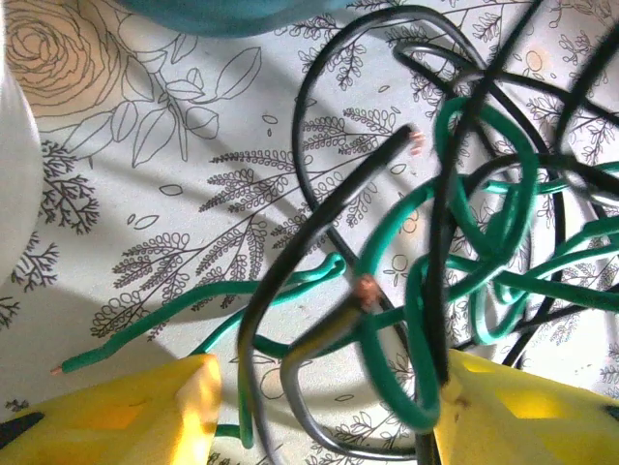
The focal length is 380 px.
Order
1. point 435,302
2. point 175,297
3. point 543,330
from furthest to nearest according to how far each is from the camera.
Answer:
point 543,330 > point 175,297 > point 435,302

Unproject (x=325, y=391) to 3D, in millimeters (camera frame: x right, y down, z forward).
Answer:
(4, 45, 106)

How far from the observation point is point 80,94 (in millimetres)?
92

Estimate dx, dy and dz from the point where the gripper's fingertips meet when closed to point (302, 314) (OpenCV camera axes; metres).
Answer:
(-0.005, -0.012, 0.012)

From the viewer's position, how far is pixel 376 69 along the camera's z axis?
0.409 ft

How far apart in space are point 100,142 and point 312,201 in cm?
5.7

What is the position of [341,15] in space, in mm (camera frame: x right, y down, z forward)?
(9, -71, 122)

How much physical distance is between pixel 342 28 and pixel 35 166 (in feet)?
0.32

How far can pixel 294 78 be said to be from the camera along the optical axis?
113mm

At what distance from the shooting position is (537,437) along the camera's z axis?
58 millimetres

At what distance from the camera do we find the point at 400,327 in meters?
0.12

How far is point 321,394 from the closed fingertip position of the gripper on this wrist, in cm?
1.6

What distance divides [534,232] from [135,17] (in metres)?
0.15

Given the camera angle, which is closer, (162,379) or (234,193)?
(162,379)

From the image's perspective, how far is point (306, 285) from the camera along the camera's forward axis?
0.351ft

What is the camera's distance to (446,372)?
0.241 feet

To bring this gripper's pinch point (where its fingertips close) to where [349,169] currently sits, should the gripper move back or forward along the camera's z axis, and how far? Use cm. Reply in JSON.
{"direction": "forward", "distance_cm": 2.3}

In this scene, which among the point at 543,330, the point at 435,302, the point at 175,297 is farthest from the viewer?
the point at 543,330

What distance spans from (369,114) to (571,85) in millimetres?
104

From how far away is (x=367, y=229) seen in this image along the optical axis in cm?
11.7

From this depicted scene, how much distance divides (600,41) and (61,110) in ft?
0.71

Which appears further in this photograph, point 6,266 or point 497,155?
point 497,155

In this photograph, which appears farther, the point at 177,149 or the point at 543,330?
the point at 543,330

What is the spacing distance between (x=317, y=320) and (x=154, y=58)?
0.08 m

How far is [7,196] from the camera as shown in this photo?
3.21 inches

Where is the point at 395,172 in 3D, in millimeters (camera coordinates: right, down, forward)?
(27, -20, 123)

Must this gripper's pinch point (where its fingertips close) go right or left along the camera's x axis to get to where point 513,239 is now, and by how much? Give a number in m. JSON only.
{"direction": "right", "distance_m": 0.038}
